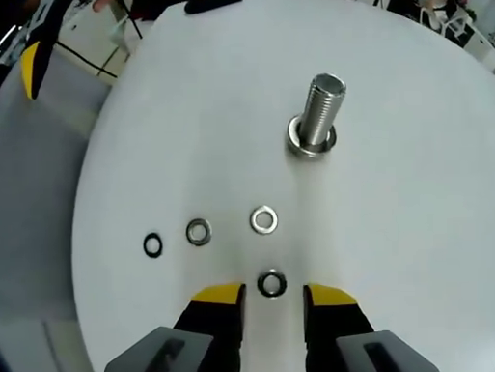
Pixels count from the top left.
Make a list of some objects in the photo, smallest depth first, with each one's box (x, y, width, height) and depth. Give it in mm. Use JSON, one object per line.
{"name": "silver metal bolt", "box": [288, 73, 58, 85], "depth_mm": 124}
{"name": "silver metal washer", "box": [287, 115, 50, 44], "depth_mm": 137}
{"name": "silver metal washer", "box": [186, 218, 26, 28], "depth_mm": 137}

